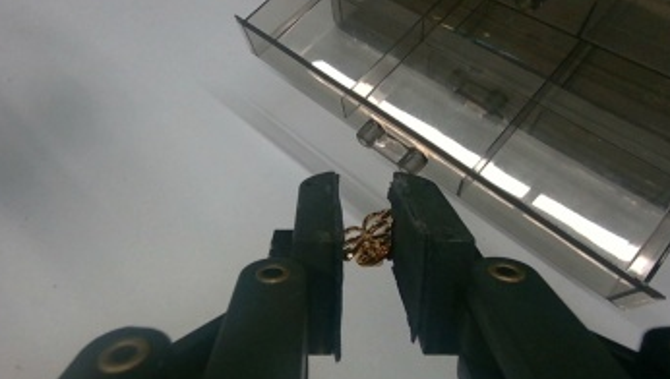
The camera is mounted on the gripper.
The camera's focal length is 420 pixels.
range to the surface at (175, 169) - 25.9 cm
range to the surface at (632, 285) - 14.5 cm
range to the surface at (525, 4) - 17.8 cm
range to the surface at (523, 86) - 22.5 cm
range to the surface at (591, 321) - 19.6 cm
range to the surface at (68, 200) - 25.7 cm
